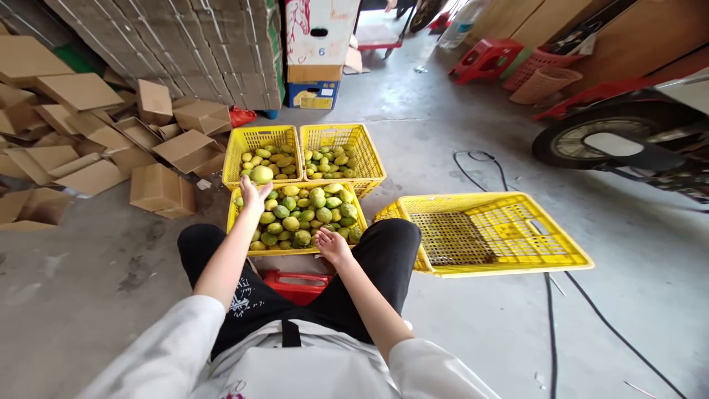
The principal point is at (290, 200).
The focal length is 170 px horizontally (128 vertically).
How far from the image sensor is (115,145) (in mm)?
1054

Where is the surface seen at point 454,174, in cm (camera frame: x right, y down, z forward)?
(97.6, -20.2, 102.2)

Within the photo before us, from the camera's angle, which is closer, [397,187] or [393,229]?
[393,229]

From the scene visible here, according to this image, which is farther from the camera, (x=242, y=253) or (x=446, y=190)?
(x=446, y=190)

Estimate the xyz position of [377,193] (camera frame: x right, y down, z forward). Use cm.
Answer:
(47.3, -4.9, 93.4)

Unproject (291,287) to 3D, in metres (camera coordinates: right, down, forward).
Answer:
(0.006, 0.373, 0.555)

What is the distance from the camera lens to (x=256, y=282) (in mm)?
463

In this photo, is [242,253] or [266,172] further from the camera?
[266,172]

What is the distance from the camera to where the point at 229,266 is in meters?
0.32

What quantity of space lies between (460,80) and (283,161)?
1992 mm

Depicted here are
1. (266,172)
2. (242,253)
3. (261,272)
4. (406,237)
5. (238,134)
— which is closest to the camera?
(242,253)

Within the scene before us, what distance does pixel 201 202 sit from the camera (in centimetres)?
97.2

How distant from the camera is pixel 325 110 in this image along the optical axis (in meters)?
1.34

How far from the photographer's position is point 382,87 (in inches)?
58.60

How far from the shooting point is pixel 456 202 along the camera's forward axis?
725 millimetres

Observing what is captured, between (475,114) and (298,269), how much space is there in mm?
2011

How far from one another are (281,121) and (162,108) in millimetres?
750

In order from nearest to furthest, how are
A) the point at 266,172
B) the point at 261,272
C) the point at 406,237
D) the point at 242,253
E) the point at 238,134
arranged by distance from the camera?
the point at 242,253 → the point at 406,237 → the point at 266,172 → the point at 261,272 → the point at 238,134

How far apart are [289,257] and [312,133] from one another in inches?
34.48

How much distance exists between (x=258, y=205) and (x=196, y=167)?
2.596 ft

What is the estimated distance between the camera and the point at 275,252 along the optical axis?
56.1cm

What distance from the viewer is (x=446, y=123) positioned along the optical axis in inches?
50.94

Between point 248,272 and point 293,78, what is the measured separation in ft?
4.64
